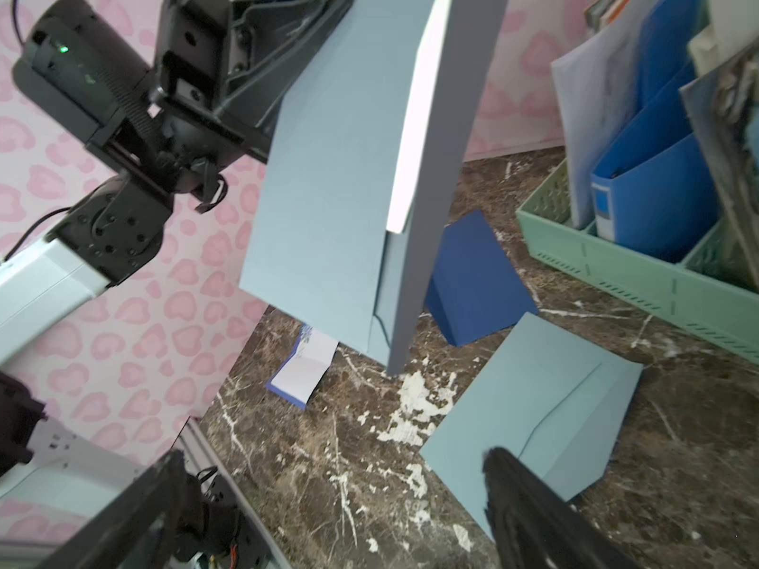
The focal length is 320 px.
To close the horizontal gap between the envelope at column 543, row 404 and the gripper by moving only the gripper, should it be shifted left or right?
right
Which direction, left or right, do you sweep the envelope to get it closer to the gripper, as the camera sees it?
left
